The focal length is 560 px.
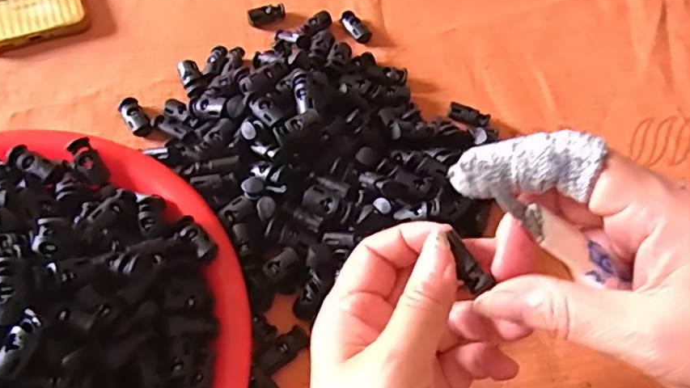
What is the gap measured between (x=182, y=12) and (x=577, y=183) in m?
0.328

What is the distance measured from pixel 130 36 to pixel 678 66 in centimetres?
39.5

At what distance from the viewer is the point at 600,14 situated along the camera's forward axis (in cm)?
42.6

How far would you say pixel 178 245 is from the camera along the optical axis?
0.926 ft

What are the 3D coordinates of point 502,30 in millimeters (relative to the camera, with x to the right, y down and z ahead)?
(119, -123, 418)

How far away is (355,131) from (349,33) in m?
0.104

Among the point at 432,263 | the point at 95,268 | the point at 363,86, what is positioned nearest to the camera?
the point at 432,263

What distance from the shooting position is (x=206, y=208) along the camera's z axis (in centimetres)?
30.6

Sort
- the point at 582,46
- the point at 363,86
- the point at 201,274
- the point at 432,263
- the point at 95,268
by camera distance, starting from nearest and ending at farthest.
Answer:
the point at 432,263
the point at 95,268
the point at 201,274
the point at 363,86
the point at 582,46

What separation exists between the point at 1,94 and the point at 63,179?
0.114 meters

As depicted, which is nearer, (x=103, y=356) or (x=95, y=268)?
(x=103, y=356)

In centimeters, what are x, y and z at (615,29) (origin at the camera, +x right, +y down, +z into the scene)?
(20.4, -12.4, 41.7)

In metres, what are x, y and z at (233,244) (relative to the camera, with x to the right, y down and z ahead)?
(-0.060, 0.027, 0.301)

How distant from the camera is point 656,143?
0.367 m

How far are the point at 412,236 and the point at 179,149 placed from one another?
0.167m

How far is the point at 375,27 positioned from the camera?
16.17 inches

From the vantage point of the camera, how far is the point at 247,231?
12.09 inches

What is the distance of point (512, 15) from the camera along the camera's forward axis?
1.396ft

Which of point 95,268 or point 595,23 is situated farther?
point 595,23

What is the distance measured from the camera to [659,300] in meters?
0.180

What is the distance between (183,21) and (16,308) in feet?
0.820

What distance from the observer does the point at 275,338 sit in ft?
0.956

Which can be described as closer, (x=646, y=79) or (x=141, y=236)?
(x=141, y=236)
